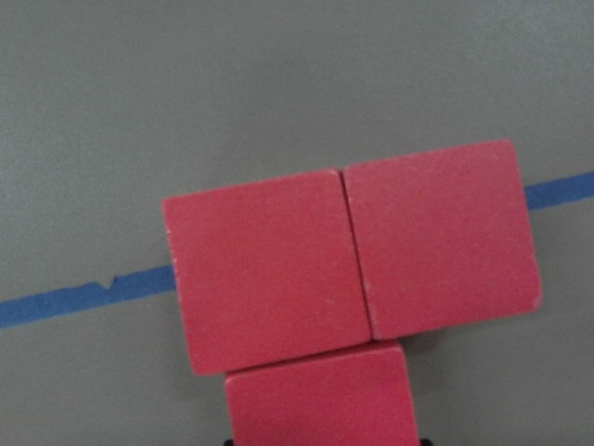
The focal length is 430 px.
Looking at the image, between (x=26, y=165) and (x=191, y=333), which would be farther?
(x=26, y=165)

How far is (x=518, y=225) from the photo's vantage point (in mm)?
126

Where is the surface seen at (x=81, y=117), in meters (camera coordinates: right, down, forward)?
(-0.083, -0.041, 0.166)

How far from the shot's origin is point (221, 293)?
0.124 metres

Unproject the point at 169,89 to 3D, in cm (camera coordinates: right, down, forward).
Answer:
(-5.0, -5.3, 16.9)

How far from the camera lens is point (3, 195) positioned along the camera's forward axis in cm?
16.4

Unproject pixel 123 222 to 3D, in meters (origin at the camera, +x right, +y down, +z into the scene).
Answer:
(-0.067, -0.001, 0.166)

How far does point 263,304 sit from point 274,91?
0.292ft

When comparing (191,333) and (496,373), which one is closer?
(191,333)

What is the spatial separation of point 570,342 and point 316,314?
0.119 metres

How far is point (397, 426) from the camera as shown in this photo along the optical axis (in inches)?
5.00

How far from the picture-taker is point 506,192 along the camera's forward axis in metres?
0.127

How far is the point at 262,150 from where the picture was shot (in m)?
0.170

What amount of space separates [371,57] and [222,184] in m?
0.079

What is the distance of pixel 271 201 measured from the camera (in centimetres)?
12.5

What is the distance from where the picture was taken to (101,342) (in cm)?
16.4

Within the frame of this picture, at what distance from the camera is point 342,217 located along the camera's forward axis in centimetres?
12.5

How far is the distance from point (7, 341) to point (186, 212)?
0.099m

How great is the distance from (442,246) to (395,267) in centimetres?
1.5

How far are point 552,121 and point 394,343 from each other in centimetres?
11.9
